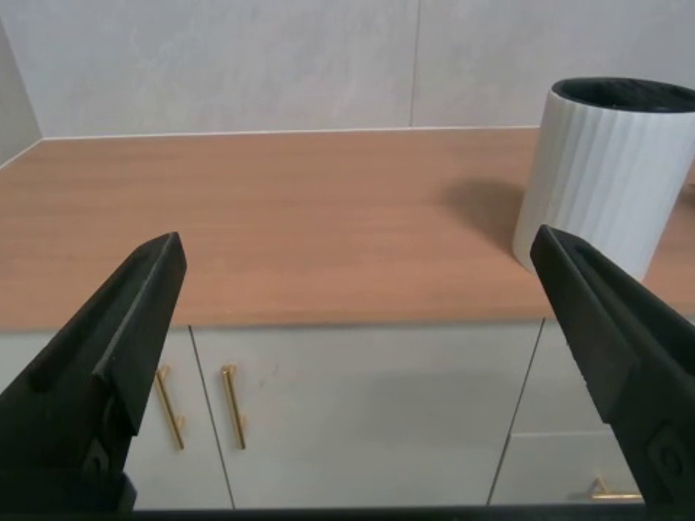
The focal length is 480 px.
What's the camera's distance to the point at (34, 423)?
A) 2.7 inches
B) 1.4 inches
A
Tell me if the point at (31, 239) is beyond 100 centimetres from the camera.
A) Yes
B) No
B
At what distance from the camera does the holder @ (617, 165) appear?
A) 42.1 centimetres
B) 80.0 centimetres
A
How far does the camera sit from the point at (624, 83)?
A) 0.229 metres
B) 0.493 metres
B
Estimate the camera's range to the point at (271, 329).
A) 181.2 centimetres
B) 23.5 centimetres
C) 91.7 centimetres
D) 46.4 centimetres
D
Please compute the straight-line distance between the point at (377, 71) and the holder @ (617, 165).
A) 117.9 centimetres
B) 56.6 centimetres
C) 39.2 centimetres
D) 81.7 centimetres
B
